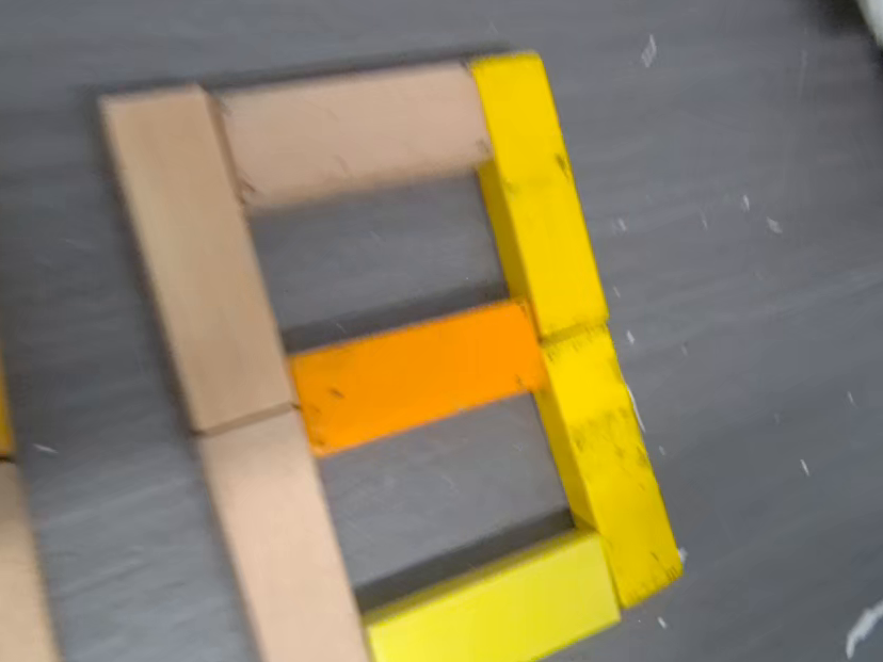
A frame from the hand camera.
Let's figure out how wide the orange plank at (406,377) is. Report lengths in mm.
29
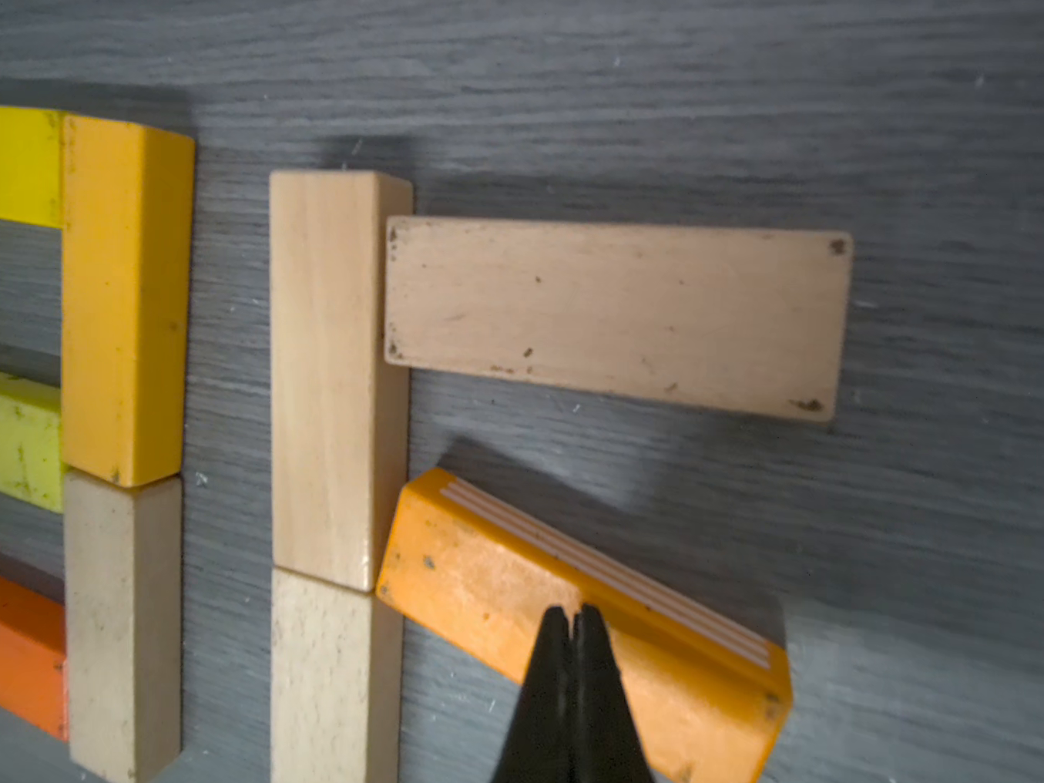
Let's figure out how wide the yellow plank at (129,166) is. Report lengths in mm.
32
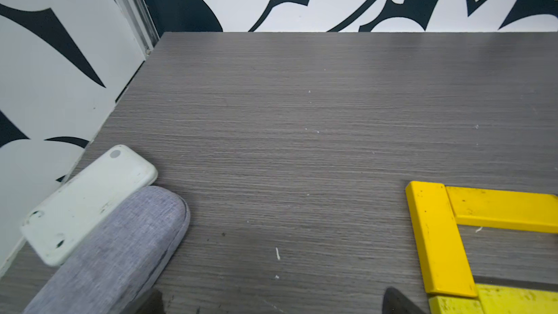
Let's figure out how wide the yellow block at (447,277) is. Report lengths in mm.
35
